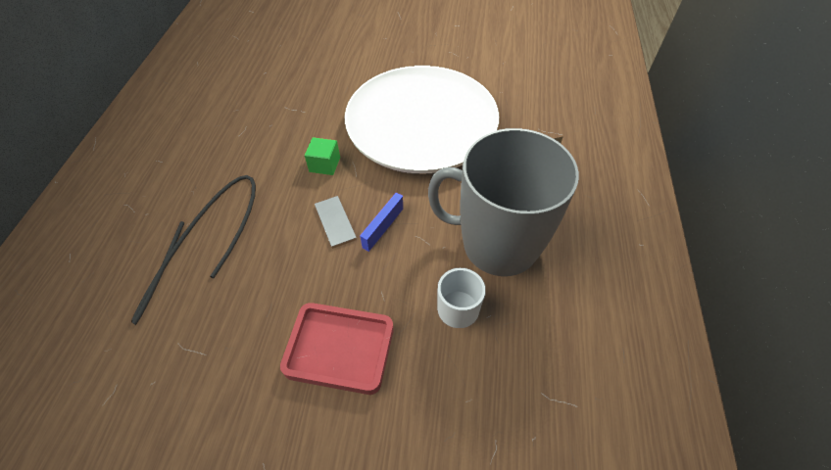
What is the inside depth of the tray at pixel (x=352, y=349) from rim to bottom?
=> 0.8 centimeters
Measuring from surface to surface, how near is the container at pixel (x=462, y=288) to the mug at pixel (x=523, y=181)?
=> 2.3 centimeters
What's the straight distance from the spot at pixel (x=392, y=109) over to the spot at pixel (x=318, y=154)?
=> 13.5 centimeters
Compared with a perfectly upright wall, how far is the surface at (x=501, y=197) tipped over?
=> 8°
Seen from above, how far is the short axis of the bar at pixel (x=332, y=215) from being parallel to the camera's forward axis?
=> 66°
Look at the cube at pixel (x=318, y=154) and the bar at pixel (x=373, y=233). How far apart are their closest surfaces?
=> 8.9 centimeters
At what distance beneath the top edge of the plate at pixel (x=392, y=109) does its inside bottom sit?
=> 1.9 centimeters
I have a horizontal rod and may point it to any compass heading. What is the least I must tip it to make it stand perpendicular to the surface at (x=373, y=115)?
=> 90°
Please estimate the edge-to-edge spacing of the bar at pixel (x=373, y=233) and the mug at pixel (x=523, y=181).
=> 4.6 centimeters
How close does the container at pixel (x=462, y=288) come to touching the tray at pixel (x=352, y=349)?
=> 4.5 centimeters
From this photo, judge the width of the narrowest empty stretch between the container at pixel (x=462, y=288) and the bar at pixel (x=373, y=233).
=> 9.2 centimeters
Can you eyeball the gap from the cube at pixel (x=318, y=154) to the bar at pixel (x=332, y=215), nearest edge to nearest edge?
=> 3.6 centimeters
